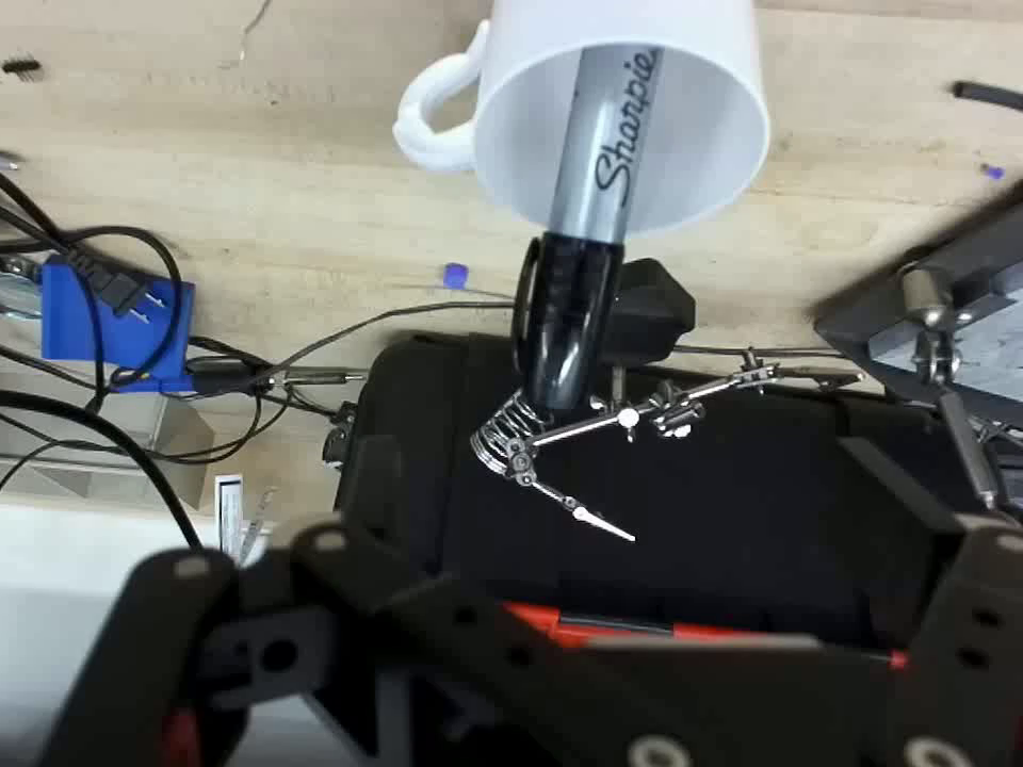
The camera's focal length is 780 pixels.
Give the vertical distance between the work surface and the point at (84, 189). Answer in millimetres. approx. 0 millimeters
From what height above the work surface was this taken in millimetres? approx. 215 millimeters
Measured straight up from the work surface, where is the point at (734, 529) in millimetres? approx. 106 millimeters
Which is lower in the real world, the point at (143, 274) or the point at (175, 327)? the point at (143, 274)
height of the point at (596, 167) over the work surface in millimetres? approx. 82 millimeters
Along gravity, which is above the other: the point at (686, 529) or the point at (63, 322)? the point at (686, 529)
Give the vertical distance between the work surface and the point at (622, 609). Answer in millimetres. approx. 158 millimeters
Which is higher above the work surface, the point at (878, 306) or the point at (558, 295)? the point at (558, 295)
